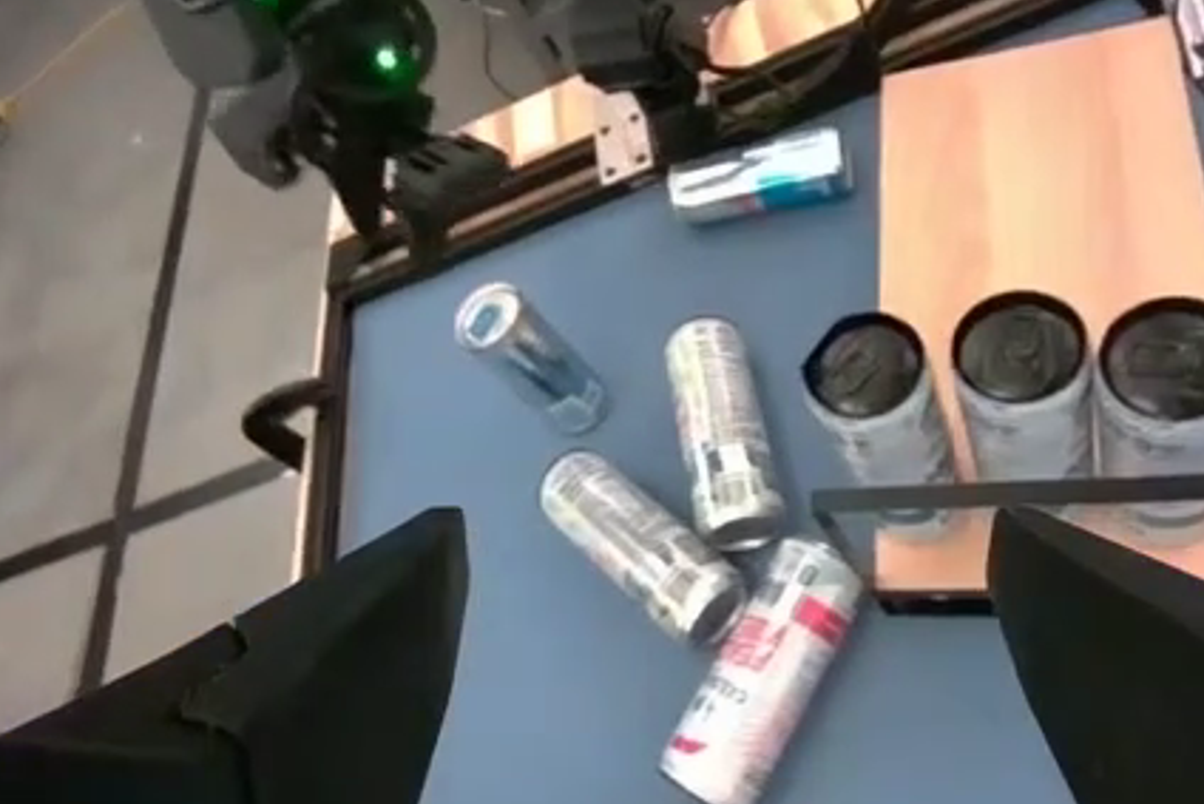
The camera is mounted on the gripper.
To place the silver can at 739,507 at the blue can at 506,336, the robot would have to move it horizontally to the left in the image.
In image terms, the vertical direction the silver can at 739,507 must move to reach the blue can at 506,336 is up.
